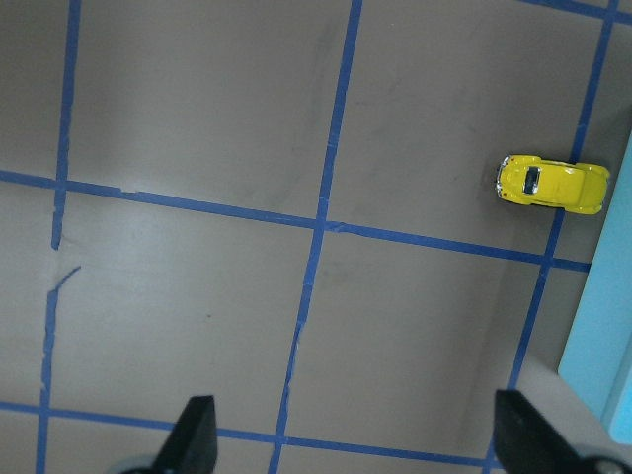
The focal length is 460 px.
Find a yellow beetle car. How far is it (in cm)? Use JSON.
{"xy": [527, 180], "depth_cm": 42.7}
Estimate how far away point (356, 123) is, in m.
0.436
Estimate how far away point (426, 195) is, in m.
0.454
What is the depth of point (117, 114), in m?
0.420
